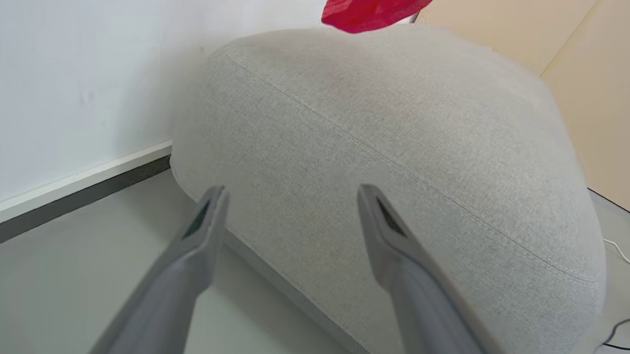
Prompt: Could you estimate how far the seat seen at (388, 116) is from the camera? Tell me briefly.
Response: Estimated at 36.2cm.

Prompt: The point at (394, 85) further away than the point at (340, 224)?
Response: Yes.

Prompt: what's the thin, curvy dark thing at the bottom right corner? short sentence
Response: It looks like a cable lying on the floor.

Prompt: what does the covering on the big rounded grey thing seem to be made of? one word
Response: Fabric

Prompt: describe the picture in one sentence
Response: A two-fingered gripper is in front of a large light grey upholstered piece by a white wall, with part of something red at the top of the frame.

